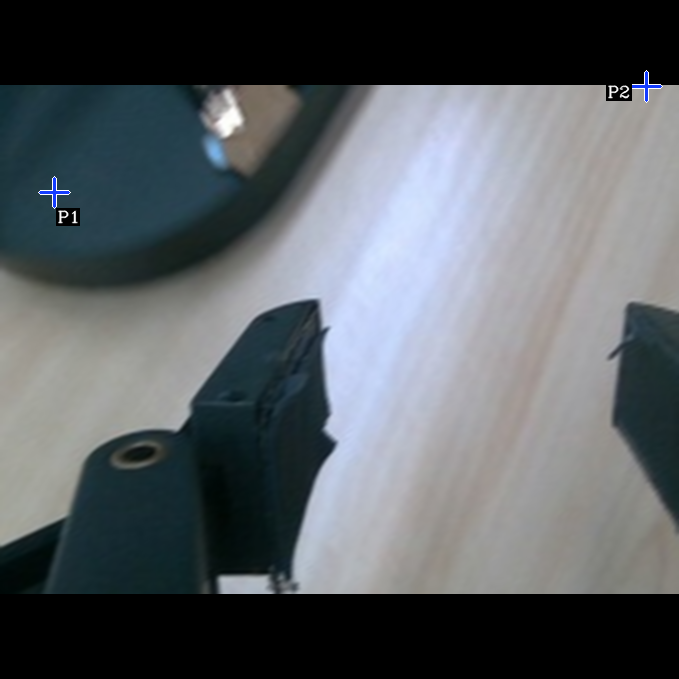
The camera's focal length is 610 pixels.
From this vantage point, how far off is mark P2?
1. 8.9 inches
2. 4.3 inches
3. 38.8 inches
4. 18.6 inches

1. 8.9 inches

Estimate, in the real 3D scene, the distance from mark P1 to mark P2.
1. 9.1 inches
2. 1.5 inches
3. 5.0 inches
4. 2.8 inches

1. 9.1 inches

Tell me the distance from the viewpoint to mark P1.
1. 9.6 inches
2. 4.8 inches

1. 9.6 inches

